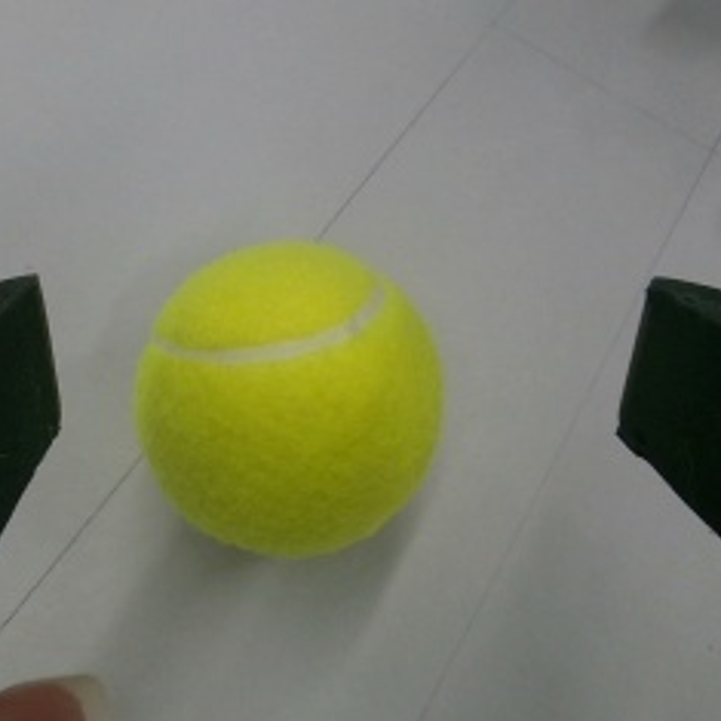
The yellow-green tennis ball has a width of 6.0 centimeters.
